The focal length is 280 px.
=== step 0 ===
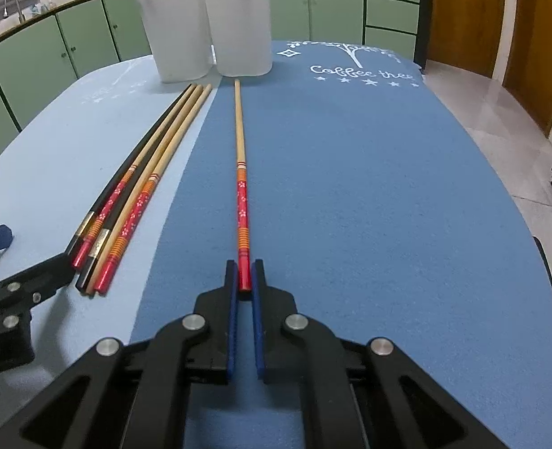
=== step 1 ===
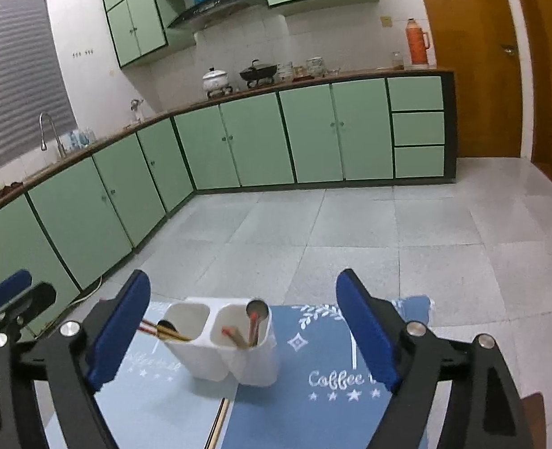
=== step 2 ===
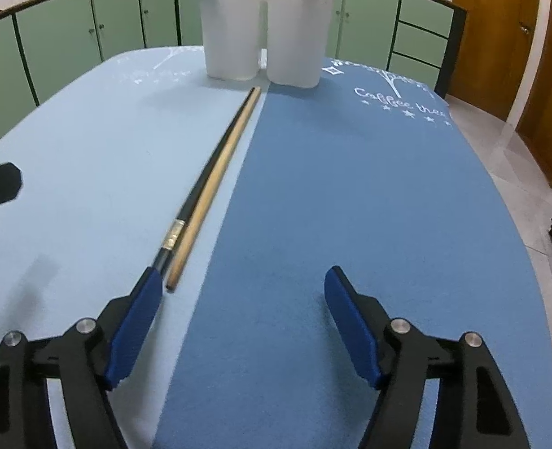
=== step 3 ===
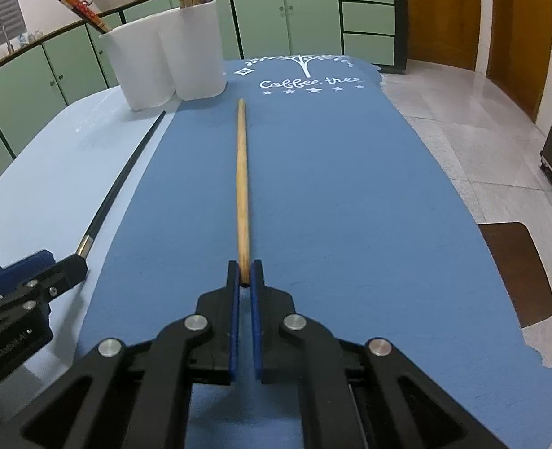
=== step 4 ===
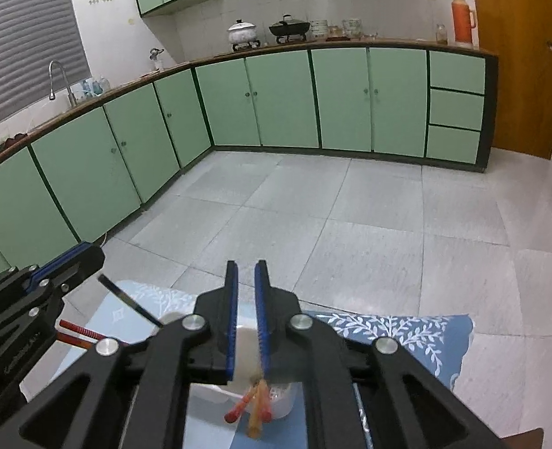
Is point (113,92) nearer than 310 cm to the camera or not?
Yes.
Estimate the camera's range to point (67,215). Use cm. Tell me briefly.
Depth: 117.2 cm.
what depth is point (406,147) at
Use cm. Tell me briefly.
I'd estimate 159.4 cm.
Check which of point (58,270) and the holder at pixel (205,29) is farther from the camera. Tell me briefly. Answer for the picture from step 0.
The holder at pixel (205,29), I'd say.
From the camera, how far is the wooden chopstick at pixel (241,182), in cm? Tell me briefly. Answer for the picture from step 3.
It's 18.0 cm away.
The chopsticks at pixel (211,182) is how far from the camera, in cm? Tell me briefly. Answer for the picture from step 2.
It's about 17.0 cm away.
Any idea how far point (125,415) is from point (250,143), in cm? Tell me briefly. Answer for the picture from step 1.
It comes to 190.4 cm.
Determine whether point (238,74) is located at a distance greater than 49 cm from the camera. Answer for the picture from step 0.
No.
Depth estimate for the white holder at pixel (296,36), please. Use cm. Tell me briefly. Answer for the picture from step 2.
24.6 cm or so.
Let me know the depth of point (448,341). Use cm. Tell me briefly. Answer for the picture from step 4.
31.1 cm from the camera.
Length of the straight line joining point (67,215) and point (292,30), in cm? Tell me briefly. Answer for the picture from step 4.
approx 186.0 cm
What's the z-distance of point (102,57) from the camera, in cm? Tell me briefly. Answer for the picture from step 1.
178.3 cm from the camera.
